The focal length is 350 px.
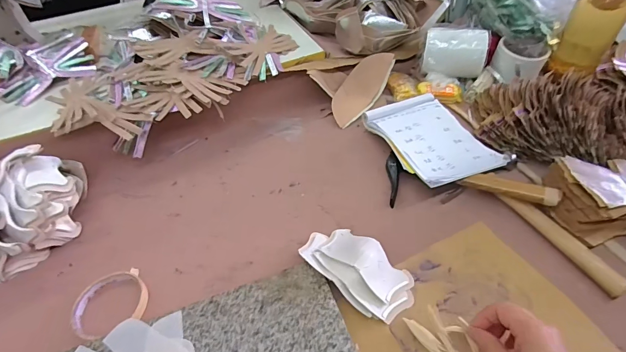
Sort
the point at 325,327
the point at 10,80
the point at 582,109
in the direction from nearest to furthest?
the point at 325,327, the point at 582,109, the point at 10,80

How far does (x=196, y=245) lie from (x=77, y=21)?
828 millimetres

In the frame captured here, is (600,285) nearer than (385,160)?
Yes

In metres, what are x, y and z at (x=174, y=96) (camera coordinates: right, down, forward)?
(-0.231, -0.133, 0.586)

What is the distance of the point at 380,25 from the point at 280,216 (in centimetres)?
48.8

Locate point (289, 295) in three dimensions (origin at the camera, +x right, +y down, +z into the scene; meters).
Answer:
(-0.029, 0.144, 0.423)

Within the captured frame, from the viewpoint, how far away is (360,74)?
0.683 m

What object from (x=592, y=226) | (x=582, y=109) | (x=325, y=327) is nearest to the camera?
(x=325, y=327)

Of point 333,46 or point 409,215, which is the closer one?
point 409,215

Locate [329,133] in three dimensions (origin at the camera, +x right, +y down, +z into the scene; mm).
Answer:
(31, -79, 646)

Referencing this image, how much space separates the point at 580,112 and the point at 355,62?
37.8 cm

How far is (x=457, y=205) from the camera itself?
1.709 ft

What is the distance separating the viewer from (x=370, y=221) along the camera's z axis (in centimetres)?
51.1

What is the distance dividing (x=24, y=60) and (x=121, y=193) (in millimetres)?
322

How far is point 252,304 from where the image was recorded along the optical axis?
16.45 inches

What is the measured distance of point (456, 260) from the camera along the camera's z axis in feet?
1.526

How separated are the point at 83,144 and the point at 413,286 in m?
0.567

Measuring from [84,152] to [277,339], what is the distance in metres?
0.458

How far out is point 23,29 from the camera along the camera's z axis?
0.725 metres

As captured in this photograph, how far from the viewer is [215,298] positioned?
16.71 inches

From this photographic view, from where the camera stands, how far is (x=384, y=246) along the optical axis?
47.8 centimetres

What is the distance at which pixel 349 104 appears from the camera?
67.1 cm

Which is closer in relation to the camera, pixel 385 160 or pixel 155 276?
pixel 155 276
